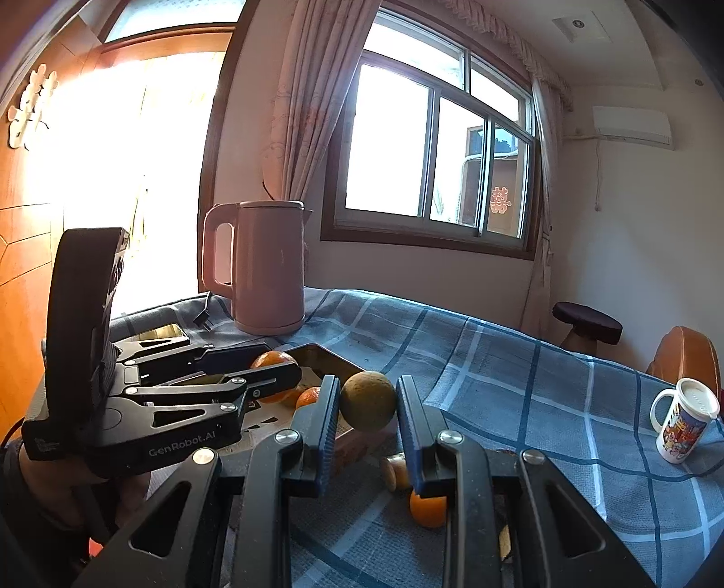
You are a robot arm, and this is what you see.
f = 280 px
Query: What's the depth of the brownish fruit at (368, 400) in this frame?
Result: 11.0 centimeters.
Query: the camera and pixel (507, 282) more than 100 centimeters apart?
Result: Yep.
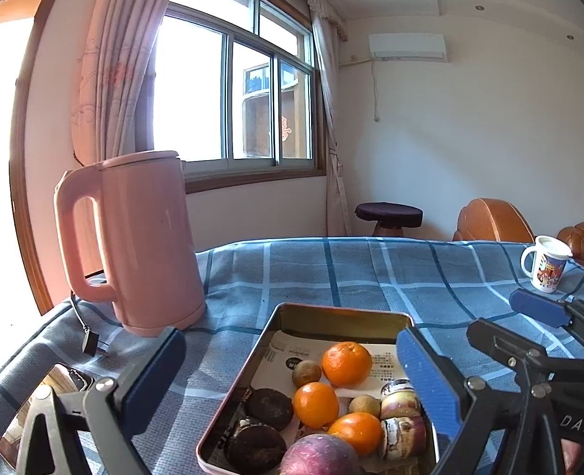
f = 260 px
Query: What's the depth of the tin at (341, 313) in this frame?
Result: 26.5 centimeters.
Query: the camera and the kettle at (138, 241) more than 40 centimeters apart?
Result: Nope.
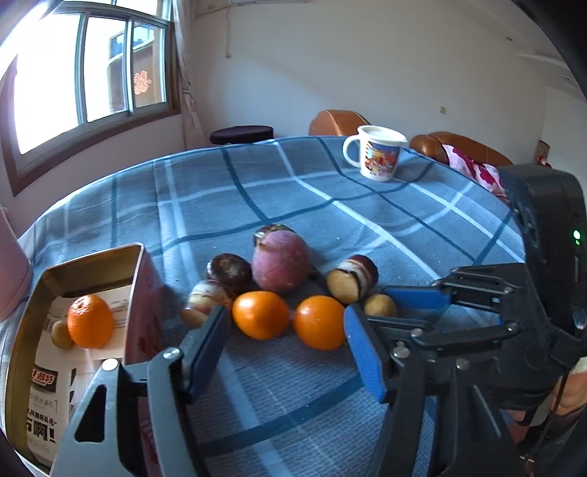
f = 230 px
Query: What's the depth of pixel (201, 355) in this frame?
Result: 7.5 centimeters.
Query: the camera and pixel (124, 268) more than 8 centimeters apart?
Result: Yep.
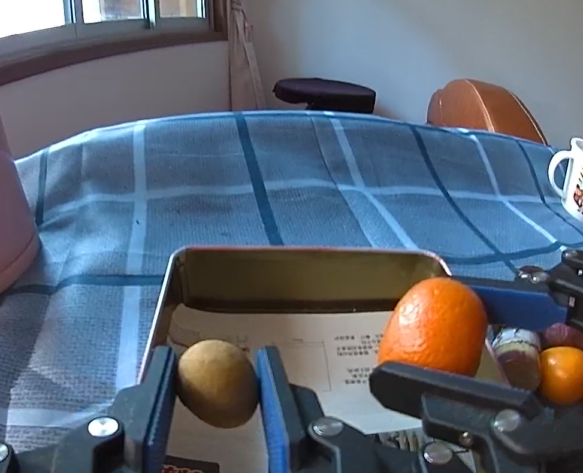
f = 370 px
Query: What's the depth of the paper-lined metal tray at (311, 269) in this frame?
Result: 19.9 centimeters.
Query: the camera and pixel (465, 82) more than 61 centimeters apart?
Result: Yep.
